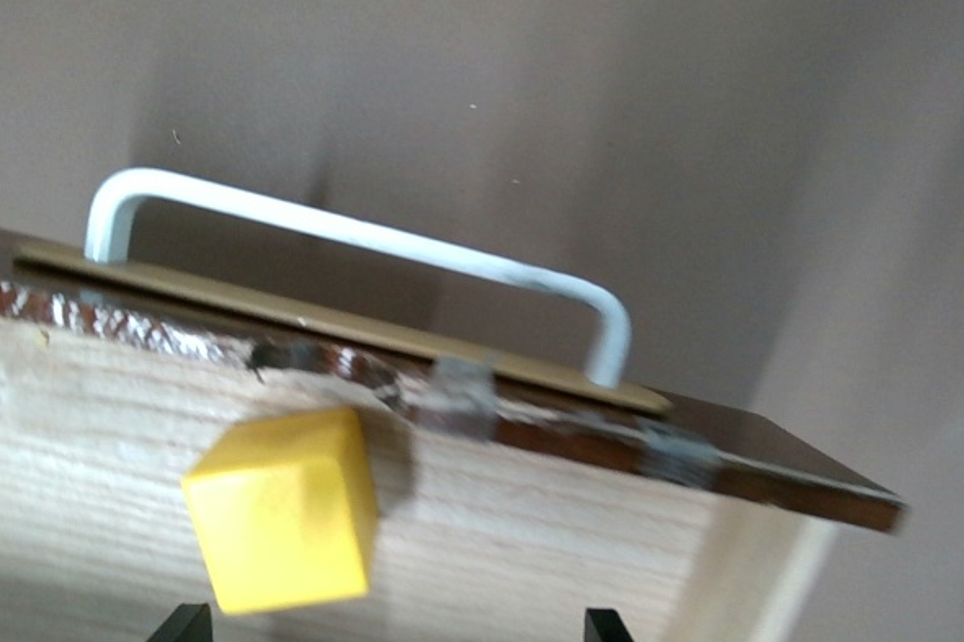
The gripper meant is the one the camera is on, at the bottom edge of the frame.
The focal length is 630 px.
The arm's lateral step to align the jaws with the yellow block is 3.9 cm to the left.
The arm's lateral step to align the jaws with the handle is 8.4 cm to the left.
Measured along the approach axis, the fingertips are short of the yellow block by 3.1 cm.
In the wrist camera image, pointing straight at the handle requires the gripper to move up.
